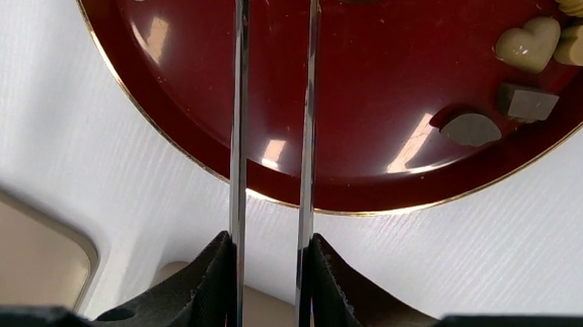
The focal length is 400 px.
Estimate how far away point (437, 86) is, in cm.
22.4
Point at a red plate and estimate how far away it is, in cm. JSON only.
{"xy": [408, 57], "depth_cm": 22.0}
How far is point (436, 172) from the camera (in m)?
0.24
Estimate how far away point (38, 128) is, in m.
0.26
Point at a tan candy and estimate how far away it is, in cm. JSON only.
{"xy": [578, 49], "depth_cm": 19.5}
